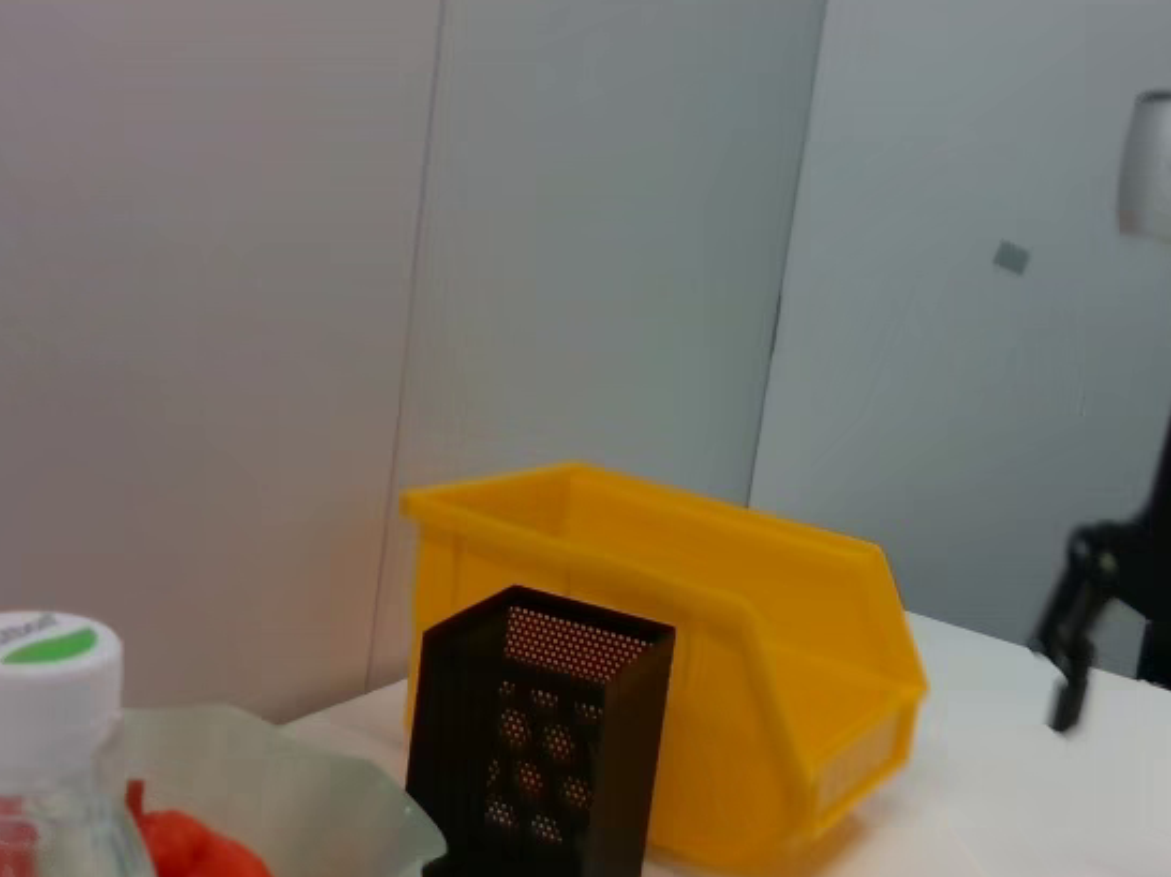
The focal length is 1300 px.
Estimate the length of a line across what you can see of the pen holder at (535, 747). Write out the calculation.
Actual span ≈ 9.3 cm
Opposite edges: (413, 733), (655, 766)
Span in pixels = sqrt((655 - 413)^2 + (766 - 733)^2) = 244 px
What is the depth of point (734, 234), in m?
0.953
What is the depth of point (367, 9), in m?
0.585
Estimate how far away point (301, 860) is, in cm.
45.5
